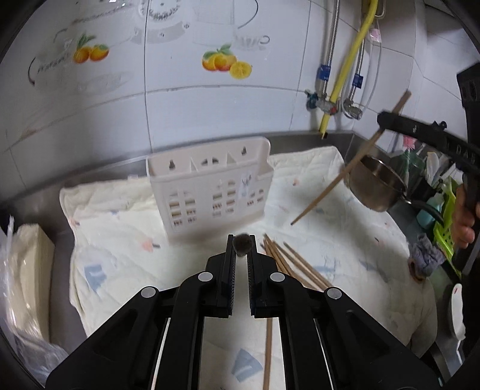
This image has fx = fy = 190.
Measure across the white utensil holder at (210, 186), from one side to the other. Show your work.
Physical size ≈ 15.4 cm
Edges: (205, 142), (223, 232)
Size in pixels = sqrt((223 - 205)^2 + (232 - 142)^2) = 92 px
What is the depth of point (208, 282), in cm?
7.3
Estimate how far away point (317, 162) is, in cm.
49.9
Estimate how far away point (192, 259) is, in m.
0.28
